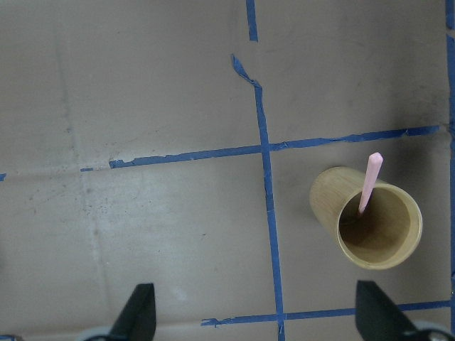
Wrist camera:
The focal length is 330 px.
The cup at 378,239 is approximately 74 millimeters in width.
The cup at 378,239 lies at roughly 354 millimeters from the camera.
